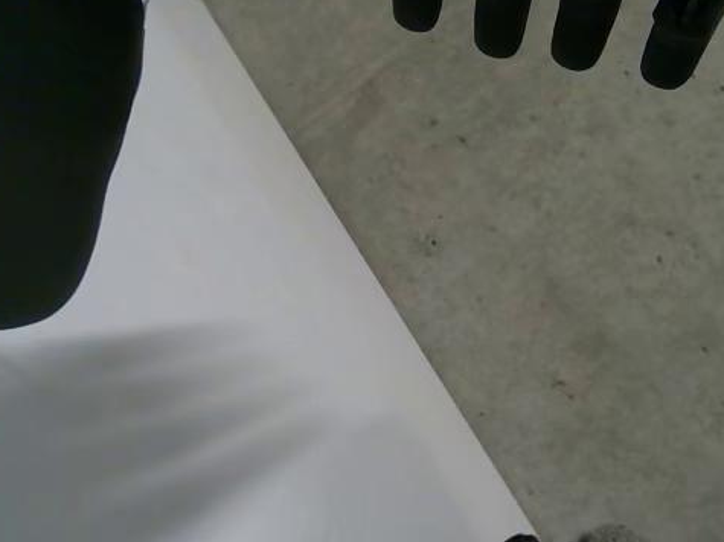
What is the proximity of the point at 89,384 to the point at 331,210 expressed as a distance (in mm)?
476

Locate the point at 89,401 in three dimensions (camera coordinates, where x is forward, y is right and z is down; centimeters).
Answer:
(23.5, -10.5, 5.0)

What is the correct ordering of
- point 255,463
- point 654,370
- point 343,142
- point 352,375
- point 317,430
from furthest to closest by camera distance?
point 343,142 > point 654,370 > point 352,375 > point 317,430 > point 255,463

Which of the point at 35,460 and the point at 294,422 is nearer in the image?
the point at 35,460

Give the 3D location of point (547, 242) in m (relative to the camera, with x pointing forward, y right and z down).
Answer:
(0.629, 0.197, -0.030)

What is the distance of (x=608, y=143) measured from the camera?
1.997 feet

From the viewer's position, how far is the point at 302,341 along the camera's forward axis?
42.3cm

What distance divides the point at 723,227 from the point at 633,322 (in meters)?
0.13

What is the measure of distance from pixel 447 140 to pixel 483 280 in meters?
0.16

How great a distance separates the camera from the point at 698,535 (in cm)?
57.8

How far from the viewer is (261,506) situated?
0.922 ft

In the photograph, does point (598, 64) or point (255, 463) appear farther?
point (598, 64)

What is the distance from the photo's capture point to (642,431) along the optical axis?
596 mm

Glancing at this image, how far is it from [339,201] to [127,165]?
1.203 ft

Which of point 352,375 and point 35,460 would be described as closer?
point 35,460

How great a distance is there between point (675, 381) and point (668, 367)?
0.60 inches

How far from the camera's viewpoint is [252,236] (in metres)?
0.46

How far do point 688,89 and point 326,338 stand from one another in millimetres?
442

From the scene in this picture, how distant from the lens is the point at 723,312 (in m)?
0.57

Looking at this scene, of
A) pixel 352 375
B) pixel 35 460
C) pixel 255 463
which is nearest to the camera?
pixel 35 460

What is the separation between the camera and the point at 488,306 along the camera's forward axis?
65.0cm

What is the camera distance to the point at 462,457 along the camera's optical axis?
1.873 feet

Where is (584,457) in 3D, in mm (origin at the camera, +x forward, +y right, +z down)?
(616, 232, 195)
